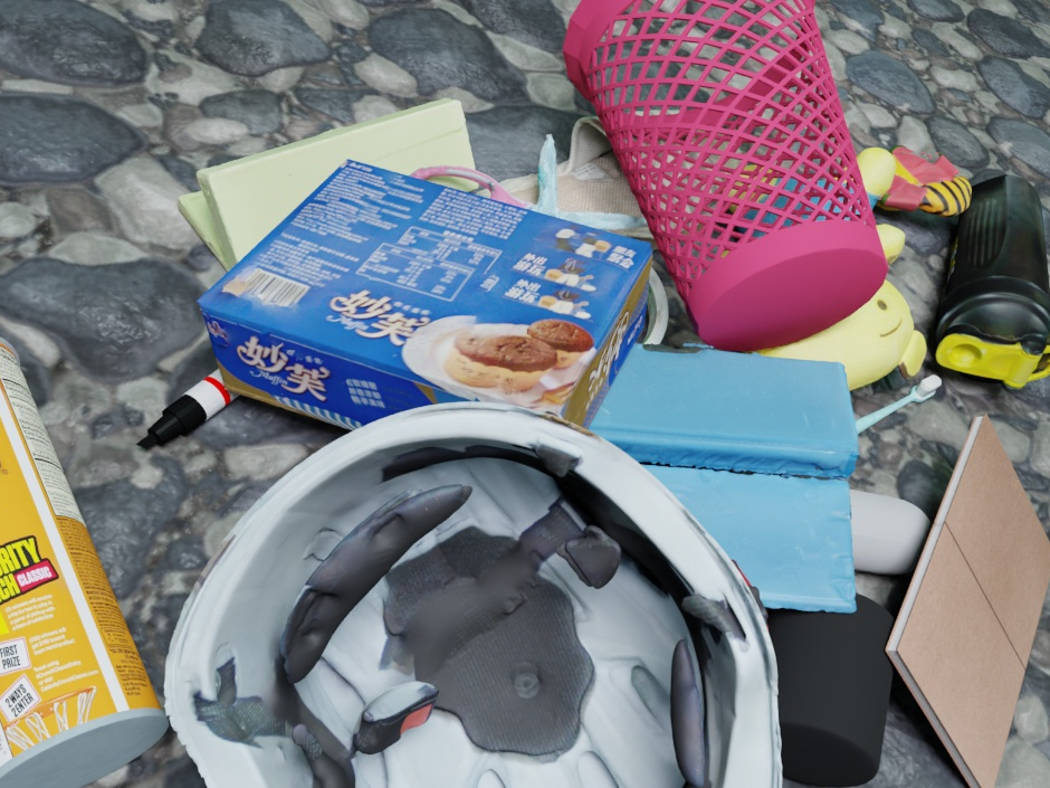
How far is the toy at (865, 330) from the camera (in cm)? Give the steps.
Opposite edges: (887, 150), (783, 358)
Actual span ~ 17.7 cm
Span in pixels = sqrt((887 - 783)**2 + (358 - 150)**2) = 233 px
Focal length ~ 1020 px
Depth = focal length * actual span / span in pixels = 1020 * 17.7 / 233 = 77.5 cm
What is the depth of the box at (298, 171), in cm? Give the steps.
Opposite edges: (190, 226), (464, 112)
Actual span ~ 19.9 cm
Span in pixels = sqrt((464 - 190)**2 + (226 - 112)**2) = 297 px
Depth = focal length * actual span / span in pixels = 1020 * 19.9 / 297 = 68.3 cm
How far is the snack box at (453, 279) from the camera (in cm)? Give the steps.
Opposite edges: (232, 264), (617, 371)
Actual span ~ 23.0 cm
Span in pixels = sqrt((617 - 232)**2 + (371 - 264)**2) = 400 px
Depth = focal length * actual span / span in pixels = 1020 * 23.0 / 400 = 58.6 cm
